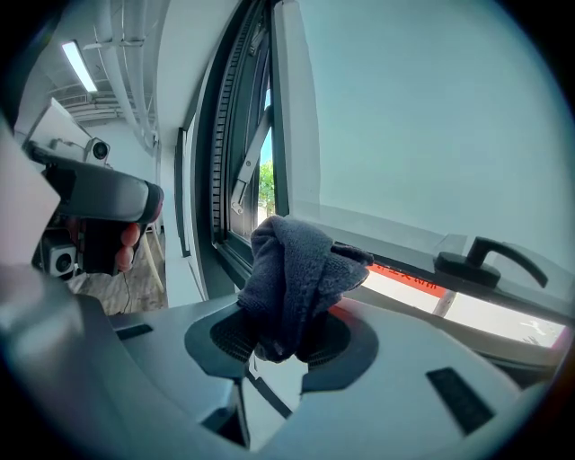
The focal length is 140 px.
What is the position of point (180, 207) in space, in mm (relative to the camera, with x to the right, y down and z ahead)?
(-1522, -261, 1632)

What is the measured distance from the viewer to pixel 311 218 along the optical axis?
0.323 m

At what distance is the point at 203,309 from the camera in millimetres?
62

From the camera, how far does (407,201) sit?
174 millimetres

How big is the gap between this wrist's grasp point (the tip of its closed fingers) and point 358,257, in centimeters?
6.9

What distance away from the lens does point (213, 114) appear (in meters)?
0.204

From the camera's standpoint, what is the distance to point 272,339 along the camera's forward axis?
0.075 m

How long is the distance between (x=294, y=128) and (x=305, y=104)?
6.0cm

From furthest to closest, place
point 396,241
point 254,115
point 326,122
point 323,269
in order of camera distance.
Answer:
1. point 254,115
2. point 326,122
3. point 396,241
4. point 323,269

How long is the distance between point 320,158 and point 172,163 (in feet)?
8.521

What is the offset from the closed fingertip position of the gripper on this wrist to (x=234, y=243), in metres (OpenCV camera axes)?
(-0.090, -0.021, 0.131)

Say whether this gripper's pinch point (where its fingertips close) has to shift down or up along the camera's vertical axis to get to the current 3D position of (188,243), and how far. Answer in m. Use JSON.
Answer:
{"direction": "down", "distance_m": 0.195}

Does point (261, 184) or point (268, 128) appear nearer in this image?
point (268, 128)

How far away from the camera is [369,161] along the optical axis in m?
0.201

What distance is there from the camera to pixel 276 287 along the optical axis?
0.258ft

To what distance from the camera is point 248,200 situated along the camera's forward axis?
0.328 meters

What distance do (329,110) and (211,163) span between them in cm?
25.1

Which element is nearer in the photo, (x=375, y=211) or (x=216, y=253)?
(x=375, y=211)

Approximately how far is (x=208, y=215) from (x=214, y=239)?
5.1 centimetres

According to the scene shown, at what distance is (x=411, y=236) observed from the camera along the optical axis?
179 mm

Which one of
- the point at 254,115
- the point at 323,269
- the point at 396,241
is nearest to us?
the point at 323,269

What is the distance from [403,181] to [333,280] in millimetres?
215

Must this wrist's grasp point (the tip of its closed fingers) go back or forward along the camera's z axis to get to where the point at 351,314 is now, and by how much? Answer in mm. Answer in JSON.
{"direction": "back", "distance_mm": 46}

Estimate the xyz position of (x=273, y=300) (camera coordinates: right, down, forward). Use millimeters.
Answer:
(-8, 44, 75)

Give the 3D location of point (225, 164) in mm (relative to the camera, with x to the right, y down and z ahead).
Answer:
(-114, -115, 228)

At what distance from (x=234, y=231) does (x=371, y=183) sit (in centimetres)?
29.5
